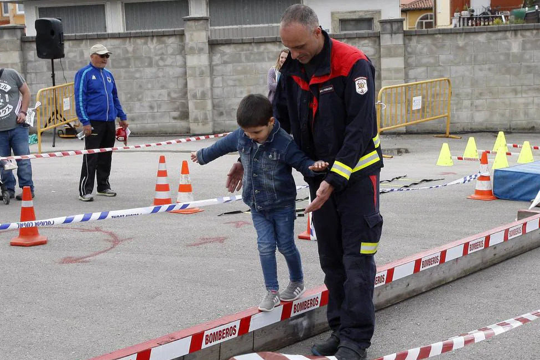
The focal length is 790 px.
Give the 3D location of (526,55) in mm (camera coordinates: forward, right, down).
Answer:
(18975, 6143, -2997)

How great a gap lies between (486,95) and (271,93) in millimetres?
11925

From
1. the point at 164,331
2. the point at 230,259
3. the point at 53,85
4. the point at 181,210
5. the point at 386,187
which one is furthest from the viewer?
the point at 53,85

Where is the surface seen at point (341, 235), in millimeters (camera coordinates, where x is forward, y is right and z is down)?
(4526, 411, 321)

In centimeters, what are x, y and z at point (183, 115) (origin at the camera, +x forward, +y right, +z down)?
(1968, -216, -161)

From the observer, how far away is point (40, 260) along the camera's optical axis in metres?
7.17

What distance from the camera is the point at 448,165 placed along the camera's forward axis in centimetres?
1369

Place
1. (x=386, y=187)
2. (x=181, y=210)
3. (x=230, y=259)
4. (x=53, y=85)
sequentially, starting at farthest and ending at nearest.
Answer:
1. (x=53, y=85)
2. (x=386, y=187)
3. (x=181, y=210)
4. (x=230, y=259)

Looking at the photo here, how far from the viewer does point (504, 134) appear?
63.9 feet

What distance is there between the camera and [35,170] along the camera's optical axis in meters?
13.6

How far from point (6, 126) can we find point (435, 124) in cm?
1186

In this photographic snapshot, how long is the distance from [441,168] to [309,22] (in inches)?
377

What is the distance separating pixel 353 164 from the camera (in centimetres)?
423

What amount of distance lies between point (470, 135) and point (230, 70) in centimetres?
602

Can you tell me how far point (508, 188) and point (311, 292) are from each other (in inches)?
223

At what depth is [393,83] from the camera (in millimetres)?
19024

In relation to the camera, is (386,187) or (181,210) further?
(386,187)

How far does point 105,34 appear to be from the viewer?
19303 millimetres

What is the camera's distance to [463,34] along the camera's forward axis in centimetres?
1890

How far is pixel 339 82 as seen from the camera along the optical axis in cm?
428

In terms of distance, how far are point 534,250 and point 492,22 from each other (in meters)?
31.0

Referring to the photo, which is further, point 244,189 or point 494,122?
point 494,122

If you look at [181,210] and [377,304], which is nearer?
[377,304]
